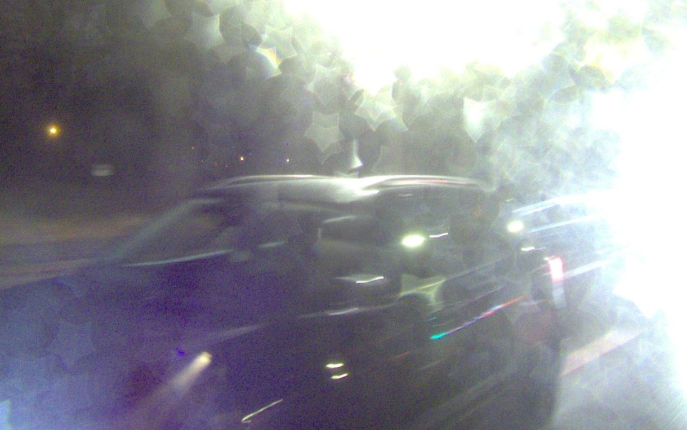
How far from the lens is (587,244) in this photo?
1497 centimetres

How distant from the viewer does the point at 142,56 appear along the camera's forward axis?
31.5 feet

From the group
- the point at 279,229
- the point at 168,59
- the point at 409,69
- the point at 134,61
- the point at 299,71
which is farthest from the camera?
the point at 299,71

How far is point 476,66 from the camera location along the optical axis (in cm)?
1582

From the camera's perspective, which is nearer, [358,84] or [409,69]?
[409,69]

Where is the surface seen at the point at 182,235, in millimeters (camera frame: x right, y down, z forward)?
(-955, 118, 3207)

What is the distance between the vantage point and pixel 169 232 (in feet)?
10.1

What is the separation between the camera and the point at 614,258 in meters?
12.3

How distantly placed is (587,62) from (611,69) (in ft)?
4.32

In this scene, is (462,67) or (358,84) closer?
(462,67)

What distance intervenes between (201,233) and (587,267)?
9.50 metres

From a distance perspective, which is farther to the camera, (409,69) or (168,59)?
(409,69)

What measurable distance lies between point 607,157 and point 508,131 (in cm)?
4185

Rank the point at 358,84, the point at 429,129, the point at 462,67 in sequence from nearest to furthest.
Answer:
the point at 462,67, the point at 429,129, the point at 358,84

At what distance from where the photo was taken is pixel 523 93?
2114cm

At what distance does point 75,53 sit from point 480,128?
52.3 feet

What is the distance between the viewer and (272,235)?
3.84 metres

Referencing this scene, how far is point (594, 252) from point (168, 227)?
39.2 ft

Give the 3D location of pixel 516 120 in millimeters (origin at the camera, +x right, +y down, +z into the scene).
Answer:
(6133, -3335, 21304)

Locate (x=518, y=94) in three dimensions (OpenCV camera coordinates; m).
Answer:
(5.53, -3.74, 18.89)

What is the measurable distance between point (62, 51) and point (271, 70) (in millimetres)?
18329

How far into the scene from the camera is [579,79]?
27032mm

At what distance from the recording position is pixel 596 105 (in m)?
27.9
